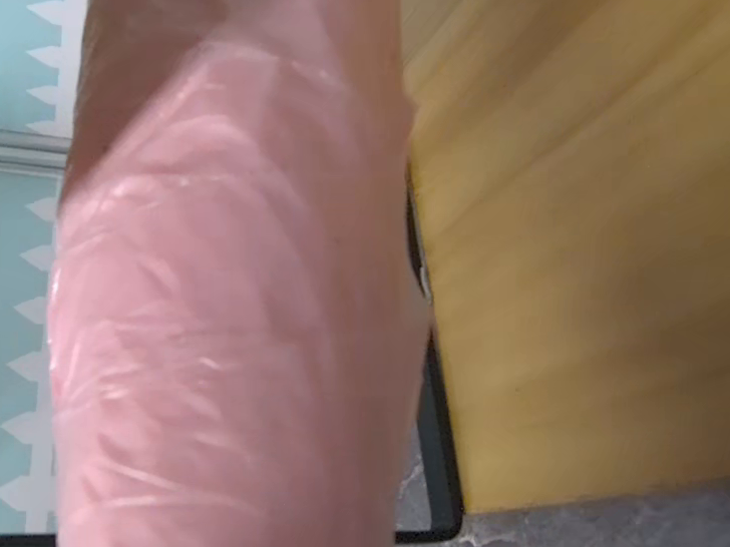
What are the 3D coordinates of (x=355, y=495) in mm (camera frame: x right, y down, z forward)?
(-2, 25, 84)

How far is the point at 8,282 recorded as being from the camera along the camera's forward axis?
2.248 feet

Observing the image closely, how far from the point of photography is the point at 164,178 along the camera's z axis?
0.08 metres

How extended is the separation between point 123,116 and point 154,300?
0.084 feet

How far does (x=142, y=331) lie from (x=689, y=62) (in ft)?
0.34

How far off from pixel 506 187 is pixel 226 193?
0.10 metres

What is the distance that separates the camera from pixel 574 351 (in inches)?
5.96

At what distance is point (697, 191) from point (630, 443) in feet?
0.14

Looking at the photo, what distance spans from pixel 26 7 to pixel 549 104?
22.75 inches

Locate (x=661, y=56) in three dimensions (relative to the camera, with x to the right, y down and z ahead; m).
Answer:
(0.051, -0.037, 0.135)

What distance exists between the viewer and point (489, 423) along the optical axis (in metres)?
0.17

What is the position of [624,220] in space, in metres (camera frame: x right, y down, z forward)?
(0.046, -0.010, 0.141)

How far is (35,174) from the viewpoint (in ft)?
2.43

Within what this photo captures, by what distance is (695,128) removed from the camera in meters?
0.13

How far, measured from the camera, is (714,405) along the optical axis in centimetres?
12.6

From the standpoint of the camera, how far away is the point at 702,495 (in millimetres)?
137

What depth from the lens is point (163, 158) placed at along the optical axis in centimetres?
8.4
